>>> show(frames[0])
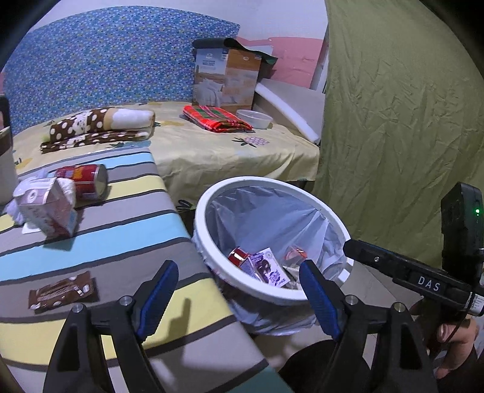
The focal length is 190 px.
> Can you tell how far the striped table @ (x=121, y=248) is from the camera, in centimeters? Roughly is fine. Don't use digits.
seventeen centimetres
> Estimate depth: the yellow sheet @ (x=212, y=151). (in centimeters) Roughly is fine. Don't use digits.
sixty centimetres
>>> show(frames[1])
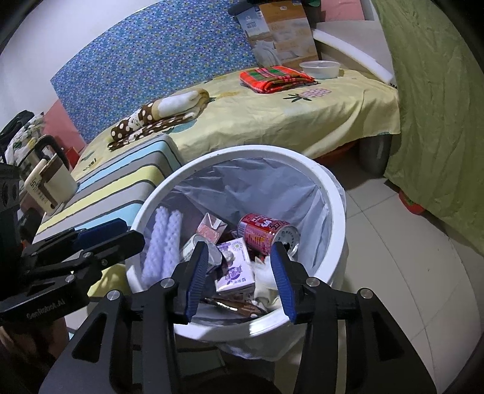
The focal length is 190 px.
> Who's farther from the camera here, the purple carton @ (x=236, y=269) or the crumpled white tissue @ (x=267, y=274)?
the purple carton
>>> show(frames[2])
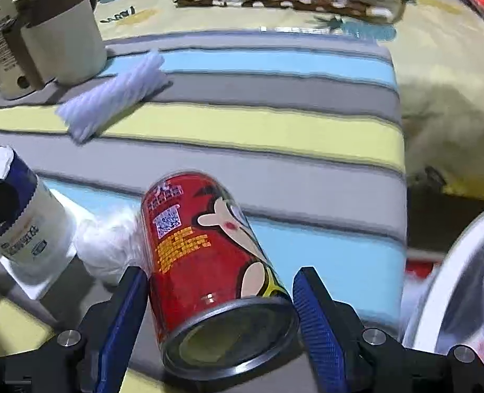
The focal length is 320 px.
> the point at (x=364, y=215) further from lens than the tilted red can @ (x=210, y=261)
yes
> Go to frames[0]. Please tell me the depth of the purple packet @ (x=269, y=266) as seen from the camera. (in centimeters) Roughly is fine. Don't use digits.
twenty-nine centimetres
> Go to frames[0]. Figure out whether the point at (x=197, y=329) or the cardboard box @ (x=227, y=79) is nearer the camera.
the point at (x=197, y=329)
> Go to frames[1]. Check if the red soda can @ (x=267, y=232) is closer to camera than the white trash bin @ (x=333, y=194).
no
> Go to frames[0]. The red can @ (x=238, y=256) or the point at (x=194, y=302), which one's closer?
the point at (x=194, y=302)
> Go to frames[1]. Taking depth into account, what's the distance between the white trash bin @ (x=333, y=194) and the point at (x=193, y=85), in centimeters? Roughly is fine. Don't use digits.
one hundred forty-two centimetres
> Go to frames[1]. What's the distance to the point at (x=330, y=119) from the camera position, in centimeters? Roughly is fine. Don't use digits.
fifty centimetres
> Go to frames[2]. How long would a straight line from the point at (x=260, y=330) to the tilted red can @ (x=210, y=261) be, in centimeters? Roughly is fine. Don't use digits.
three centimetres
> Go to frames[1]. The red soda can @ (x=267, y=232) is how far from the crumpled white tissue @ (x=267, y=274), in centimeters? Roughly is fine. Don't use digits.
five centimetres
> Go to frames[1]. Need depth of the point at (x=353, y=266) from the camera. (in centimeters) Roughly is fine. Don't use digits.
fifty-five centimetres
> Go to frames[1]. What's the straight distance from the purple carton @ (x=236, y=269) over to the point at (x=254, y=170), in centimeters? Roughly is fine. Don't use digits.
fourteen centimetres
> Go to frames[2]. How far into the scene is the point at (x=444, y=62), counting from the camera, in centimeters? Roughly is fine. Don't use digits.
forty centimetres
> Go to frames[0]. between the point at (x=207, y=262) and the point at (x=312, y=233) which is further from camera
the point at (x=312, y=233)
